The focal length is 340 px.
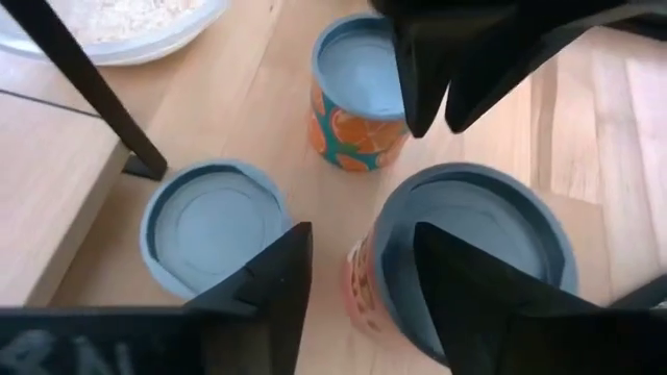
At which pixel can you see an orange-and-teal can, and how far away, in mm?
[360,88], 164 mm

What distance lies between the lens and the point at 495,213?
119 mm

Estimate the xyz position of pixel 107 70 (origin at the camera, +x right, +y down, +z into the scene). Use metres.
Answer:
(-0.141, -0.074, 0.210)

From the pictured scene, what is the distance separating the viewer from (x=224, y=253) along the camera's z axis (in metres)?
0.153

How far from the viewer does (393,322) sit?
0.100m

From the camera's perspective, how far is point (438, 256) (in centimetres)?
8.7

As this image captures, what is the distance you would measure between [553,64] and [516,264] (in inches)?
8.40

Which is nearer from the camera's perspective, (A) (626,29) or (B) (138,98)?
(B) (138,98)

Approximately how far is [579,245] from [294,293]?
19.6 cm

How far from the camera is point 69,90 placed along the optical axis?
0.496 feet

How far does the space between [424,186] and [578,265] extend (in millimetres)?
143

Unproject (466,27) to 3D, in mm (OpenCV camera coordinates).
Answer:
(36, -43, 90)

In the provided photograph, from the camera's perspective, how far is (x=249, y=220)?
160 mm

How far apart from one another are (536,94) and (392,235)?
0.200 metres

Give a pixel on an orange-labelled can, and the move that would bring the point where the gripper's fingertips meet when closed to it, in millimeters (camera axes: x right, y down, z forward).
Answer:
[482, 216], offset (42, -9, 9)

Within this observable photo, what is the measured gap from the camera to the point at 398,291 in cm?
10.6

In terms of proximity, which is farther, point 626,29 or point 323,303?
point 626,29

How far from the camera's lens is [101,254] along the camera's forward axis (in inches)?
6.69
